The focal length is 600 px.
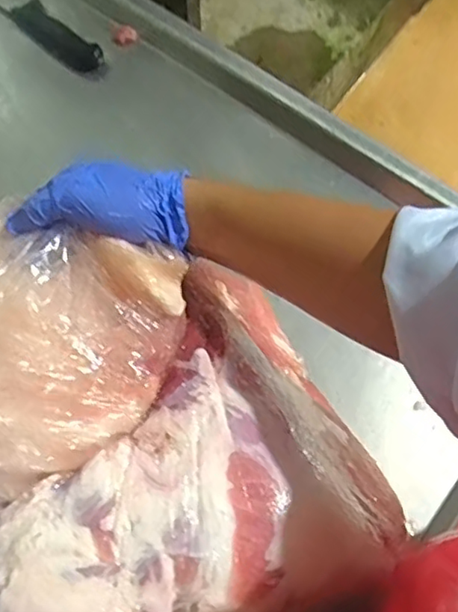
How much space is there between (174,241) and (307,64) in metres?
1.419

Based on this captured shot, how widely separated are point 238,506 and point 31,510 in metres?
0.130

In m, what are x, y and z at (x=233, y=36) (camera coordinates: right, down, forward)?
(0.015, -0.714, 1.778)

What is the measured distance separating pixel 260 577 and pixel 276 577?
0.011 m

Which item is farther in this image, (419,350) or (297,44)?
(297,44)

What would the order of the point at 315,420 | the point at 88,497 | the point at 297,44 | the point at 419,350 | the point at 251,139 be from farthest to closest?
the point at 297,44 → the point at 251,139 → the point at 315,420 → the point at 88,497 → the point at 419,350

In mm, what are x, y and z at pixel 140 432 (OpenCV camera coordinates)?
(-58, 84, 387)

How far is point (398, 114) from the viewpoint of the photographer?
75.09 inches

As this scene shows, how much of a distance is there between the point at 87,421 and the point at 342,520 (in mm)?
183

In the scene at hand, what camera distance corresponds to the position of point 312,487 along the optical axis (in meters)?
0.383

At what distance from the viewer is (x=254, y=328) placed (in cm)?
50.7

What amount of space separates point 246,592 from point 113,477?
11.1 centimetres

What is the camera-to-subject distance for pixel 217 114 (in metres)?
0.788

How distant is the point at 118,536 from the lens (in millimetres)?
351

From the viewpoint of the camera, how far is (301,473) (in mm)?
386

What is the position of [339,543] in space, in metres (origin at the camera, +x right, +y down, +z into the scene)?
(0.074, 0.159, 0.379)

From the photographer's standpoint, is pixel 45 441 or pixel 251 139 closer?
pixel 45 441

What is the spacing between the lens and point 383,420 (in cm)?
60.9

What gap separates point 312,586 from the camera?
36.7 centimetres

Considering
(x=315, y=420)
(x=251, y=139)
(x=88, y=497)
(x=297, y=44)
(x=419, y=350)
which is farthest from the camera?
(x=297, y=44)

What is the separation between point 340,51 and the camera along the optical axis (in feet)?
5.699

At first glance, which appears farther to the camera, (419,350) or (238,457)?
(238,457)

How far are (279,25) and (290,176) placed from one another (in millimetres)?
1142
